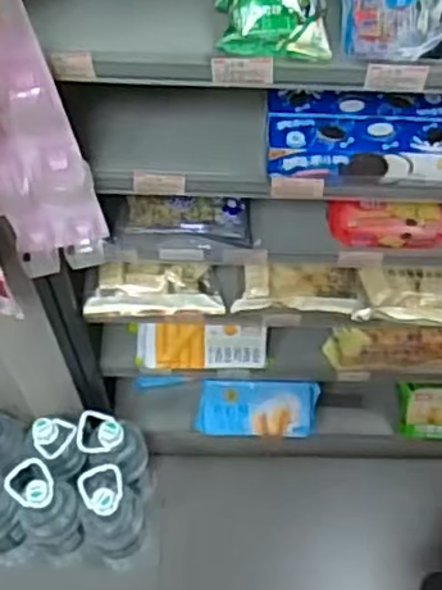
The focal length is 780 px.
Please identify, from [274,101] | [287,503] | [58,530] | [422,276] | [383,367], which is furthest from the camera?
[287,503]

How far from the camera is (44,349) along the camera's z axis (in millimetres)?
1193

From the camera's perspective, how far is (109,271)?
3.643ft

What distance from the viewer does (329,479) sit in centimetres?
174.8

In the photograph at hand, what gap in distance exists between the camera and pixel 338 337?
122.0 cm

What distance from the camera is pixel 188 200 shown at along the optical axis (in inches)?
38.45

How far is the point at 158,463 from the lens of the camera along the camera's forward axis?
154.0 centimetres

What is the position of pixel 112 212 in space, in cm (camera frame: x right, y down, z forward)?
(-13.6, -10.3, 97.0)

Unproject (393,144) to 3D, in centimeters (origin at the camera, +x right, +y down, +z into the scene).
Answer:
(18.3, -15.9, 80.6)

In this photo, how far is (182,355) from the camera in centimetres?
125.2

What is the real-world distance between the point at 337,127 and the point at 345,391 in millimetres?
784

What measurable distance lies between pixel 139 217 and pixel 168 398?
617 millimetres

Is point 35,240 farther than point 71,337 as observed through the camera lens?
No

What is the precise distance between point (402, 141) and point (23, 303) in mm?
586

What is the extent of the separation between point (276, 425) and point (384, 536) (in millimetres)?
513

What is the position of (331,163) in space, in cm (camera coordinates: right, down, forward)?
(11.7, -14.0, 81.6)

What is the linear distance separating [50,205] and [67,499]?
72.1 cm

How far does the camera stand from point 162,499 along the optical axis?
5.043ft

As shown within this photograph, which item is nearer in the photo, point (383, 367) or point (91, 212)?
point (91, 212)

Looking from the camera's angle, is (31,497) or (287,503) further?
(287,503)

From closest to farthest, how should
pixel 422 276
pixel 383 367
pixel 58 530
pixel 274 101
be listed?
pixel 274 101 → pixel 422 276 → pixel 383 367 → pixel 58 530

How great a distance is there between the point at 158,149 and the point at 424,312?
434 millimetres

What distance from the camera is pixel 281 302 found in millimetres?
1100
